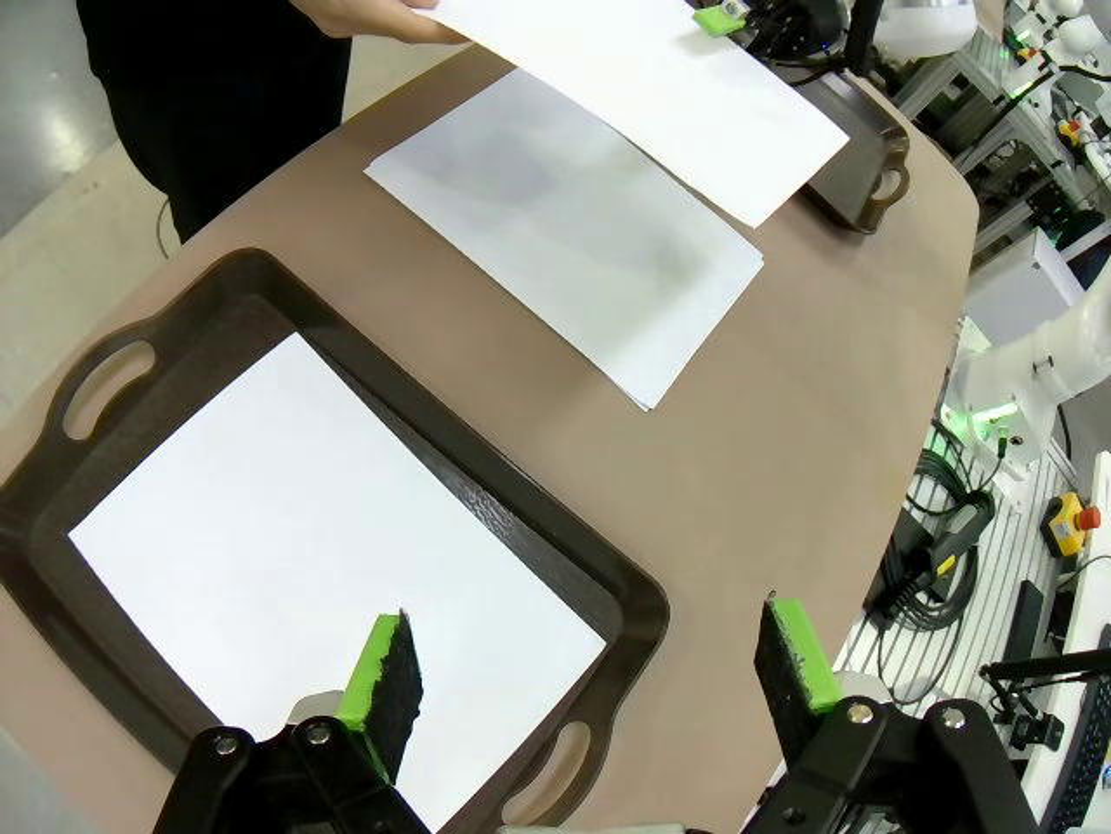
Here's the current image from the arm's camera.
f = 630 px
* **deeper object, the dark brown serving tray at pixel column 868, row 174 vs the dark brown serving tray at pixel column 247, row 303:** The dark brown serving tray at pixel column 868, row 174
